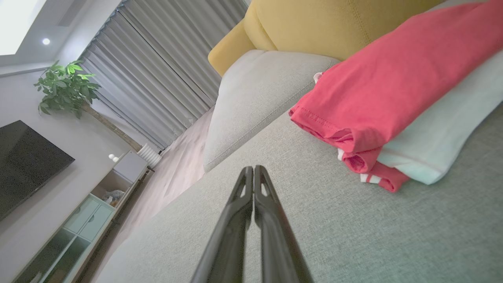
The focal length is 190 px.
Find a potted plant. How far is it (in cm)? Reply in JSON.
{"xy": [67, 90], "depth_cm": 250.2}
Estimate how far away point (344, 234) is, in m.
0.153
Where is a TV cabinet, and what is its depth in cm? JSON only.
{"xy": [98, 201], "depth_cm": 203.9}
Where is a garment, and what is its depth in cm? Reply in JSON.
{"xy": [393, 94], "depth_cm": 15.1}
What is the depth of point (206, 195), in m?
0.355
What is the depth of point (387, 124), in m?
0.142
